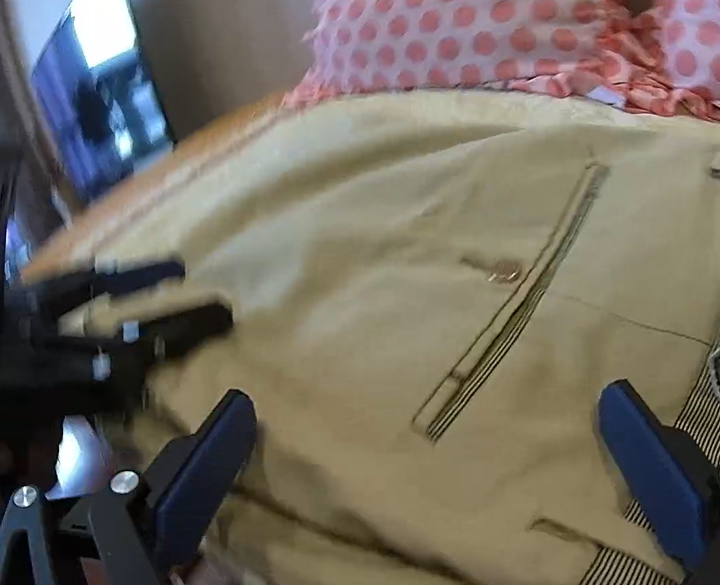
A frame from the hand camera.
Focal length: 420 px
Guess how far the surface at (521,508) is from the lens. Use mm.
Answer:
About 88mm
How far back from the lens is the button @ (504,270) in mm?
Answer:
About 153mm
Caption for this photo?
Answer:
A robot gripper reaches over tan clothing spread on a bed with polka-dot pillows.
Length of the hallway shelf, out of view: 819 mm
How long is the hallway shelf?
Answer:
819 mm
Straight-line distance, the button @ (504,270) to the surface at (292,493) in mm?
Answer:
About 110mm
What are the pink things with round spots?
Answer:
Ruffled polka-dot pillows
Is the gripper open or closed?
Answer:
The gripper is open, with its jaws wide apart.
